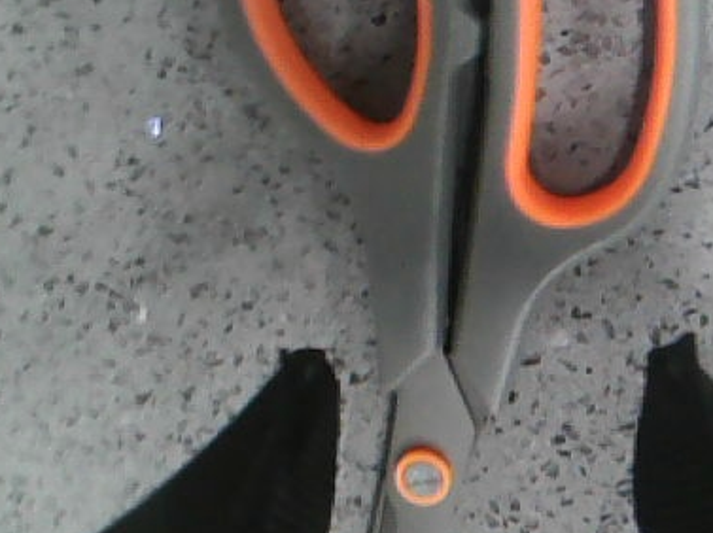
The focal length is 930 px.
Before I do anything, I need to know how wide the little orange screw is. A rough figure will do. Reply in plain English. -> About 1 cm, judging by the image.
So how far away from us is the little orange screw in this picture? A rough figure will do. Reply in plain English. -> Close to 17 cm.
